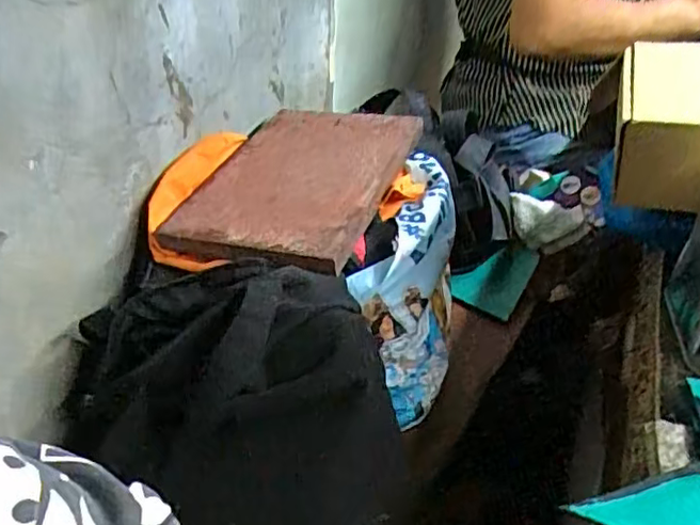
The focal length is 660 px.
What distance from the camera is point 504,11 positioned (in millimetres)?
1045

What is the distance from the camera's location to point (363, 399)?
0.50 m

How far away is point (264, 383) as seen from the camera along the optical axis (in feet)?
1.65

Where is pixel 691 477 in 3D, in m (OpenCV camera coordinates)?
(0.177, 0.111, 0.342)

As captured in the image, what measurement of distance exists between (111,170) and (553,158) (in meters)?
0.75

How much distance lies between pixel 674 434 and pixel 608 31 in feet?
2.68

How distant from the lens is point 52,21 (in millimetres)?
526

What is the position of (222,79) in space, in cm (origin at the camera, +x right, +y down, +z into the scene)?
(-14.3, -20.5, 74.1)

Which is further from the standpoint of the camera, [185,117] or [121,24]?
[185,117]

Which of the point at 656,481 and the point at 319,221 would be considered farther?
the point at 319,221

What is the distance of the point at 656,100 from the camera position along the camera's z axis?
64.8 centimetres

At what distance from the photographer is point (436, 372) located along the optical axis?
0.66 metres

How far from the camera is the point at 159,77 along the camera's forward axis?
636 mm

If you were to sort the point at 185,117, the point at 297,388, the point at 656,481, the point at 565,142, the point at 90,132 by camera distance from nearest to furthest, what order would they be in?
the point at 656,481
the point at 297,388
the point at 90,132
the point at 185,117
the point at 565,142

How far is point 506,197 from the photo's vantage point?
913 millimetres

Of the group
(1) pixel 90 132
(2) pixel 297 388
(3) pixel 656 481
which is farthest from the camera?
(1) pixel 90 132

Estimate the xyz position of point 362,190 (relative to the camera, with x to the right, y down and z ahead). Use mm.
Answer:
(12, -69, 636)

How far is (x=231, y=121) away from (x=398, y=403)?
0.41 m

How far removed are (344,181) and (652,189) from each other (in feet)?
0.91

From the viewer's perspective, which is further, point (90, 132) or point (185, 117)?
point (185, 117)

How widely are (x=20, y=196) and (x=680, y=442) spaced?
495mm

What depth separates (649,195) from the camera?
20.01 inches

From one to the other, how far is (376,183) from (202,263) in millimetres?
182
